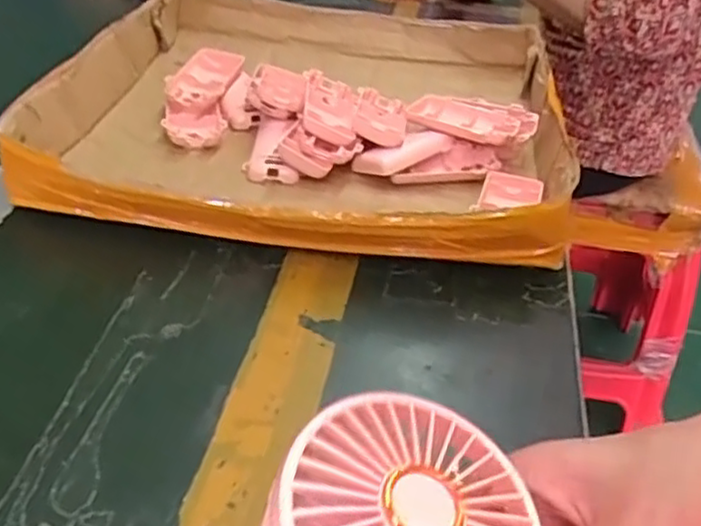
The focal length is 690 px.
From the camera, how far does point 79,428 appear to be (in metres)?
0.36

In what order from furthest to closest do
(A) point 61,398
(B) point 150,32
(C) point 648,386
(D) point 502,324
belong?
(C) point 648,386 > (B) point 150,32 > (D) point 502,324 > (A) point 61,398

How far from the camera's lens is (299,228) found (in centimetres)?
45.0

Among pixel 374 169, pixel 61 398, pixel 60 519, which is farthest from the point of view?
pixel 374 169

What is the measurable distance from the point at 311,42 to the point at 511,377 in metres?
0.45

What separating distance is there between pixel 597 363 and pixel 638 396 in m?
0.10

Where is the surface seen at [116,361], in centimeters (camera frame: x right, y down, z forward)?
(-13.2, 5.5, 40.2)

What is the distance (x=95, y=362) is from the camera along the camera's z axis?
40.0cm

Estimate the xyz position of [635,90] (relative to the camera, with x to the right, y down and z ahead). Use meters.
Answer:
(0.360, -0.218, 0.847)

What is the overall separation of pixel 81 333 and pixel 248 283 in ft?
0.34

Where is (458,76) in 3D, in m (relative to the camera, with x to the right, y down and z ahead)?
(0.113, -0.195, 0.710)

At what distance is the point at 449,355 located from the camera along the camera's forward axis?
414 millimetres

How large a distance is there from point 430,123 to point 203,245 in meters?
0.22

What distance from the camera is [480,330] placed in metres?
0.44

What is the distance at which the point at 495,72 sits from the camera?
2.293 feet

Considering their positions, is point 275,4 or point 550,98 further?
point 275,4

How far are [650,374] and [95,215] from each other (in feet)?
3.16

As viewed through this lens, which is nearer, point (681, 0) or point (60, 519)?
point (60, 519)

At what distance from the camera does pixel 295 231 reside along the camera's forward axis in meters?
0.46

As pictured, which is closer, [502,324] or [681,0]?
[502,324]

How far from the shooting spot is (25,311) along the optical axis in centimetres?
43.4

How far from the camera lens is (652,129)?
877 mm

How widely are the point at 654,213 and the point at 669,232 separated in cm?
5.1
